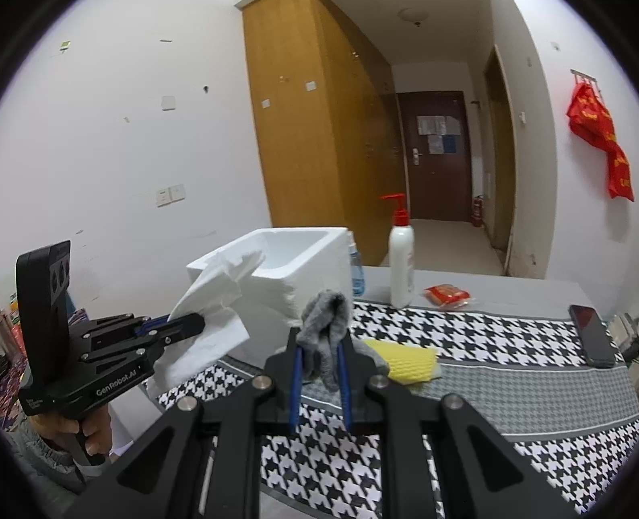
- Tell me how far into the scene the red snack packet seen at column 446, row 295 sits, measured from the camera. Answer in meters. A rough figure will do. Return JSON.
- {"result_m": 0.39}
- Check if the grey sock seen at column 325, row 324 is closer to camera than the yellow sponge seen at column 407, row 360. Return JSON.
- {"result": true}
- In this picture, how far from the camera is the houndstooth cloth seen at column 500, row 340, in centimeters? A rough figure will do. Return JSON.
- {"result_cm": 29}
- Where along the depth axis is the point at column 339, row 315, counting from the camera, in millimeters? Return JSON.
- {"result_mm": 105}
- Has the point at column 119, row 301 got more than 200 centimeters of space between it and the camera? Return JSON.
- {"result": false}
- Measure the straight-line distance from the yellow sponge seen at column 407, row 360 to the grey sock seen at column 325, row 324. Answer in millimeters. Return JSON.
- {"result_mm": 224}
